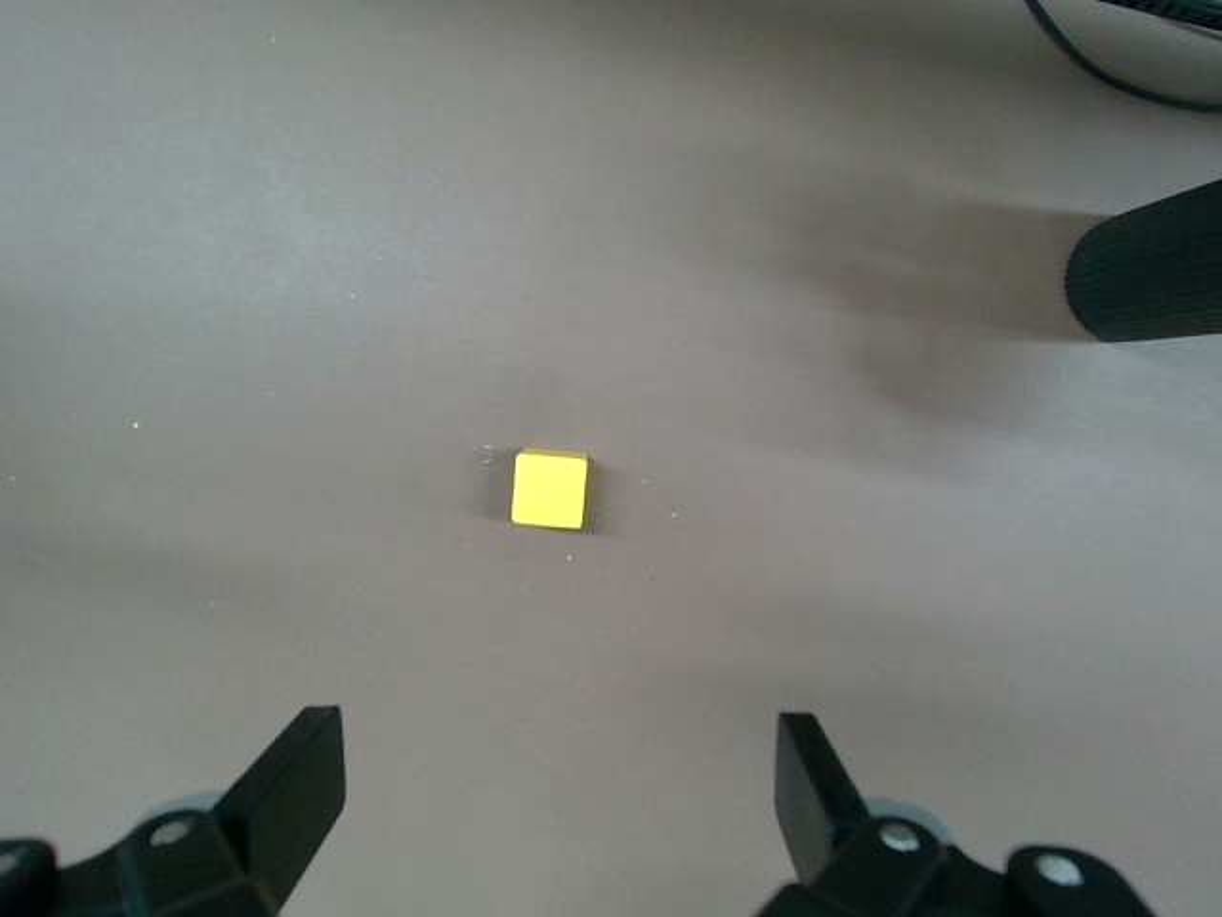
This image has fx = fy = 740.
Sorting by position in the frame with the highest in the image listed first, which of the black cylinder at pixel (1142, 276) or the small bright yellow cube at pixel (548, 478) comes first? The black cylinder
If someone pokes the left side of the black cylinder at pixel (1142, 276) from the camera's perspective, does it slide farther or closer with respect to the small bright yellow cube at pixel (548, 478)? Farther
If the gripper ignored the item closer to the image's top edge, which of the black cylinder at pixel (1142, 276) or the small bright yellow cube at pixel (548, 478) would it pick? The small bright yellow cube
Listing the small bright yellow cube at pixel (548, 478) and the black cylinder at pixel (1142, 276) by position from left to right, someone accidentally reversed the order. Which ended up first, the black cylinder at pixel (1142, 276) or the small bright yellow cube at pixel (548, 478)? The black cylinder
